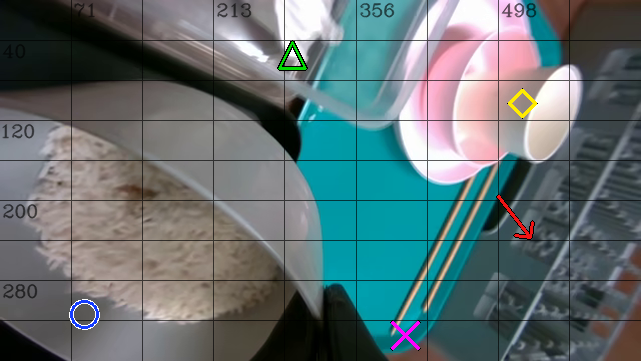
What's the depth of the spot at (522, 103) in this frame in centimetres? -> 24.1
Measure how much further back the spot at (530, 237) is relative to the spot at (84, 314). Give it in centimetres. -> 25.3
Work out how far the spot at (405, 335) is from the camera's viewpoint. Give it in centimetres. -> 41.1
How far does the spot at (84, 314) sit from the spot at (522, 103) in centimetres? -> 28.9
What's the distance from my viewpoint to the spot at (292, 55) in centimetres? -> 19.9
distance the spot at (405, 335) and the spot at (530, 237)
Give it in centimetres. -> 19.2
